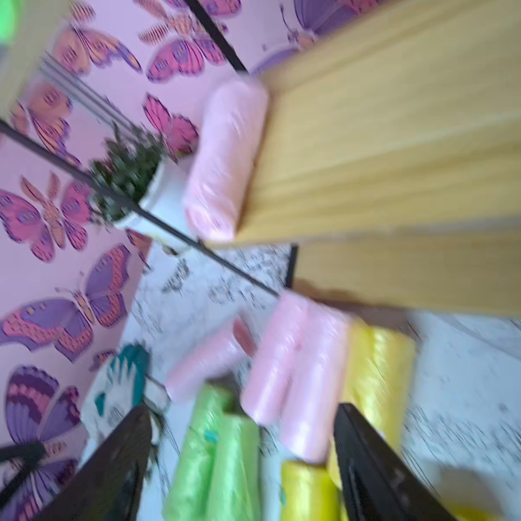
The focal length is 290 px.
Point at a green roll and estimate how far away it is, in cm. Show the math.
Position in the image: (235, 494)
Opposite edges: (214, 467), (258, 467)
Size in pixels = 258 − 214 = 44 px
Real size ≈ 4.8 cm
Distance from the camera = focal length × real size ÷ size in pixels = 290 × 4.8 ÷ 44 = 31.6 cm
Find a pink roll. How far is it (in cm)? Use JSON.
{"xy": [264, 391], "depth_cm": 33.1}
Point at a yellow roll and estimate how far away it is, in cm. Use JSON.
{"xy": [383, 351], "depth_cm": 26.1}
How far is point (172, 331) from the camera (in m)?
0.532
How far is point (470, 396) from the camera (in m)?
0.250
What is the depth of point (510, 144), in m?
0.145
